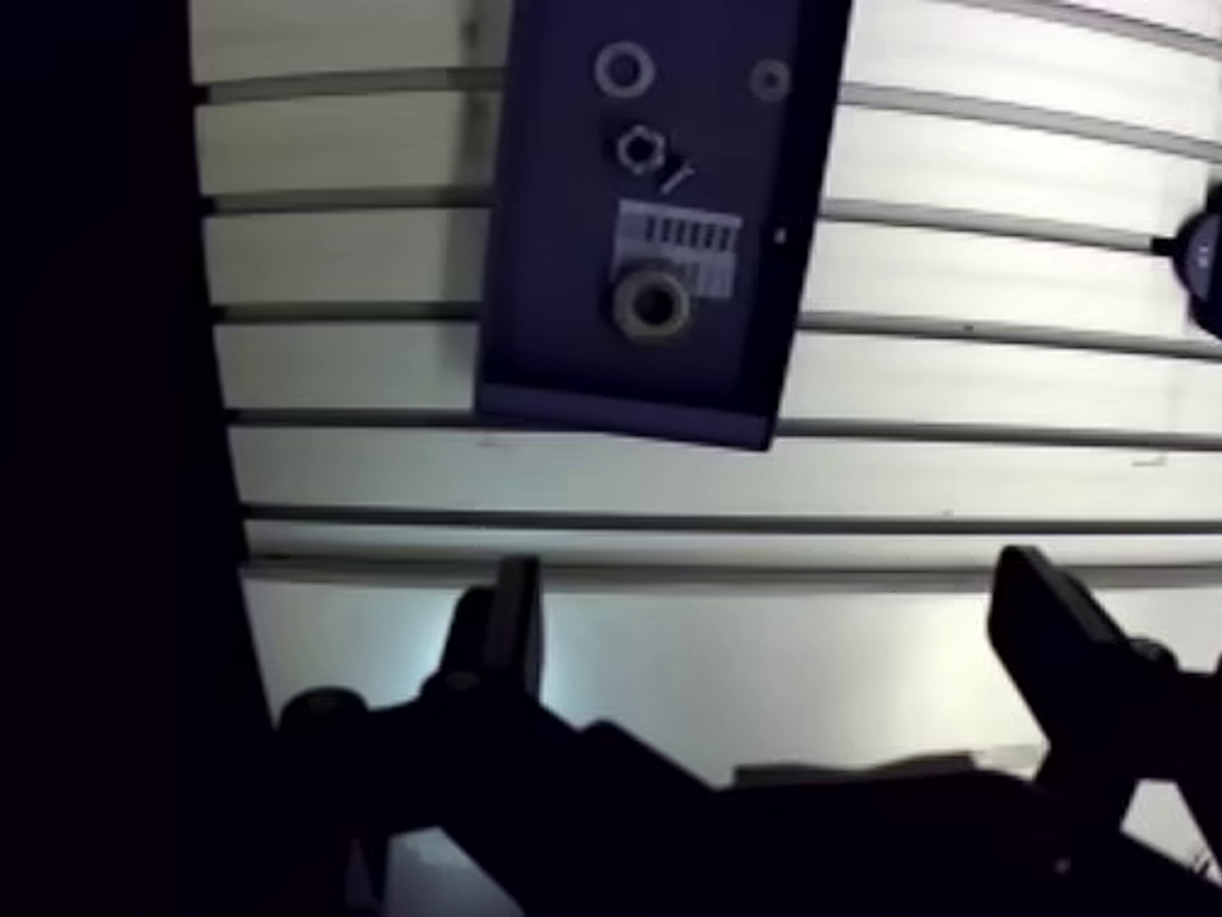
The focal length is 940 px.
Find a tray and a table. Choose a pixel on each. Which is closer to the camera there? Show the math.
Tray: pixel (554, 271), depth ≈ 38.2 cm
Table: pixel (920, 464), depth ≈ 42.7 cm
Comparison: 38.2 < 42.7
Answer: tray
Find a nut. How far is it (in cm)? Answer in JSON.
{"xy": [642, 145], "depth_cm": 35.5}
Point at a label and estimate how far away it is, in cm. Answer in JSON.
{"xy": [684, 240], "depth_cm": 37.5}
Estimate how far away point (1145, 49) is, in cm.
33.8
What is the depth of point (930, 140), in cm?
36.2
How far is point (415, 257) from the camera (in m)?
0.385
